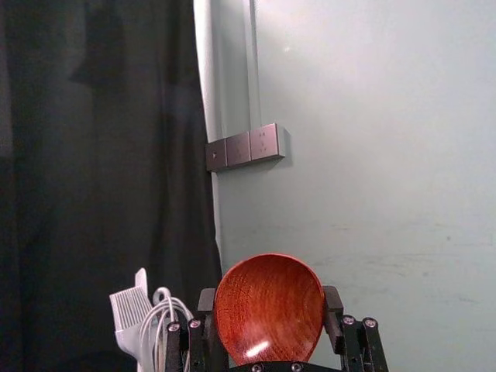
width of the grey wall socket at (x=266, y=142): 9.2 cm.
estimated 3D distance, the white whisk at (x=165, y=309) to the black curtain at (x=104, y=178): 65.9 cm.
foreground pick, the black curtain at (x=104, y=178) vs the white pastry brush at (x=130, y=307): The white pastry brush.
